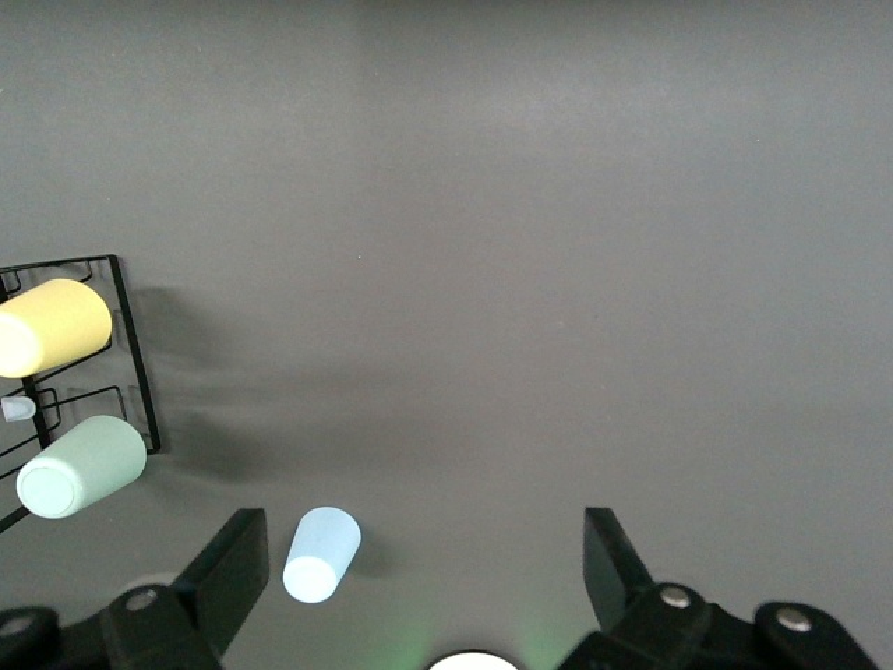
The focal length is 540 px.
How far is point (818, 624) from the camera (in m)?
0.093
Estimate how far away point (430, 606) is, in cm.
67.1
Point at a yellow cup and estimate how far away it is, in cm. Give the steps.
Position in the image: (53, 324)
Edge pixels: (36, 288), (61, 363)
Span in pixels = √((61 - 36)² + (363 - 288)²) = 79 px
Real span ≈ 7.2 cm
Depth = focal length × real span / span in pixels = 540 × 7.2 / 79 = 49.2 cm
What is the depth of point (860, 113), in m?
0.516
